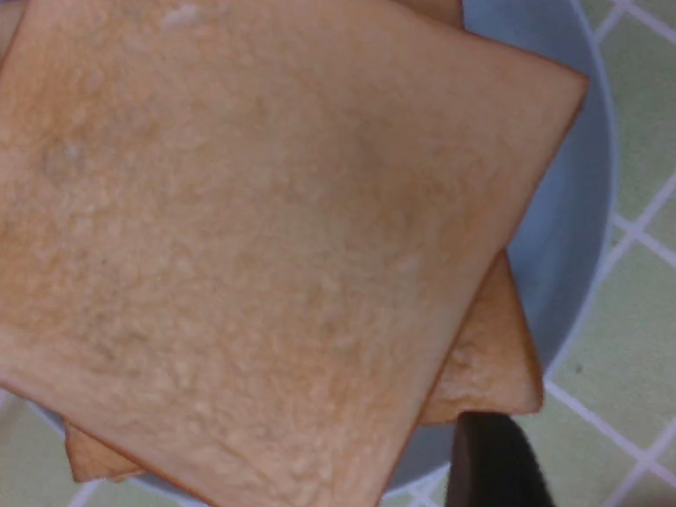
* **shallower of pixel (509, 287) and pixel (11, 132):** Pixel (11, 132).
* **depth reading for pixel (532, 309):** 8.6 in.
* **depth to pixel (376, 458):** 5.7 in.
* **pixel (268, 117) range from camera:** 5.8 in.
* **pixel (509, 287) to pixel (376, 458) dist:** 2.2 in.
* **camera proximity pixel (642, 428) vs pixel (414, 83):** Pixel (414, 83).
